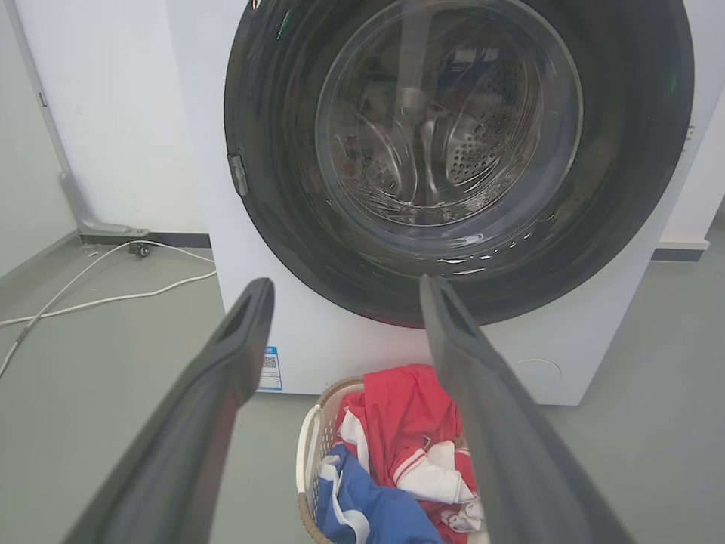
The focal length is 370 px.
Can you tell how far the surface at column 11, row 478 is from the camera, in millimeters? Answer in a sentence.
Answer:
Looking through the camera, the surface at column 11, row 478 is about 566 millimeters away.
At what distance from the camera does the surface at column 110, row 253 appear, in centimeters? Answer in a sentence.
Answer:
The surface at column 110, row 253 is at a depth of 116 centimeters.
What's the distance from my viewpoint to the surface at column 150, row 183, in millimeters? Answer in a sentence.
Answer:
Seen from the camera, the surface at column 150, row 183 lies at a depth of 1079 millimeters.
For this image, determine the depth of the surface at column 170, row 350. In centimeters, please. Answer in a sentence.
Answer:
The camera is separated from the surface at column 170, row 350 by 81 centimeters.
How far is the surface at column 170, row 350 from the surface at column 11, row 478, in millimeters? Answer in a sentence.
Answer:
The direct distance between the surface at column 170, row 350 and the surface at column 11, row 478 works out to 321 millimeters.
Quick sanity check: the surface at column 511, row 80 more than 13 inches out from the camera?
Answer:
yes
